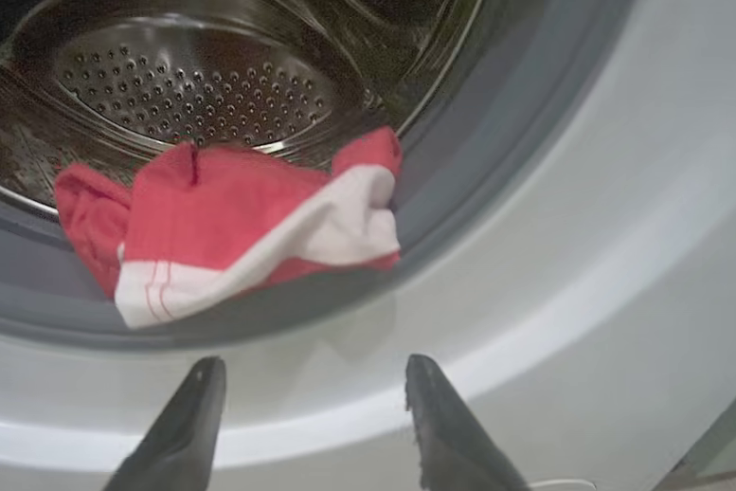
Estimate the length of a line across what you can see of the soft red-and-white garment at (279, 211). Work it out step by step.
True size ~ 13.7 cm
Edge pixels: (75, 252), (394, 189)
Size in pixels = sqrt((394 - 75)**2 + (252 - 189)**2) = 325 px
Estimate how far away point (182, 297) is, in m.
0.168
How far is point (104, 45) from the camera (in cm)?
41.8
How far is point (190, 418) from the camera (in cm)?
8.5
